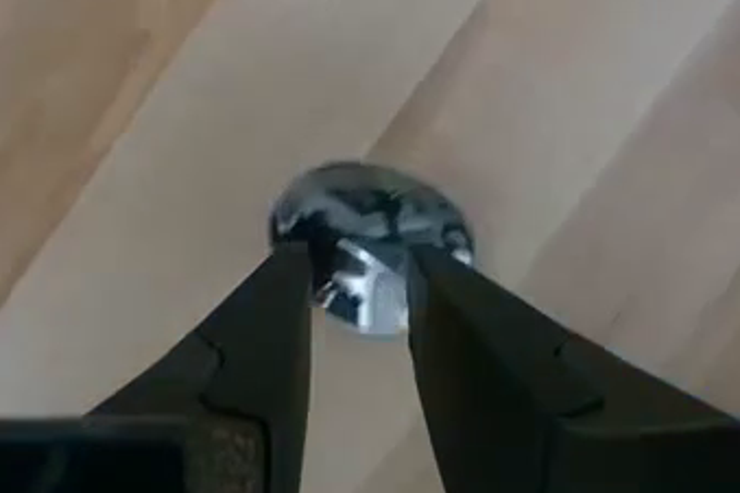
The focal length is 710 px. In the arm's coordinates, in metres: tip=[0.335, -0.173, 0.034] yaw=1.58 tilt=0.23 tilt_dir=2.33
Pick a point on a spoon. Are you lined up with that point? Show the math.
Spoon: pixel (356, 234)
Spot straight below the gripper: (321, 216)
Error right in the picture ≈ 0.006 m
Error up in the picture ≈ -0.004 m
Picture right, in the arm's axes = (cos(yaw), sin(yaw)) = (cos(1.58), sin(1.58)) = (-0.009, 1.000)
Picture up, in the arm's axes = (-sin(yaw), cos(yaw)) = (-1.000, -0.009)
Move = error right * picture right + error up * picture up = 0.006 * (-0.009, 1.000) + (-0.004) * (-1.000, -0.009) = (0.004, 0.006) m
Target = tip + move = (0.335, -0.173) + (0.004, 0.006) = (0.339, -0.167) m
Length of the move = sqrt(0.004^2 + 0.006^2) = 0.007 m
Lined up (within 0.02 m)? 0.007 < 0.02, so yes
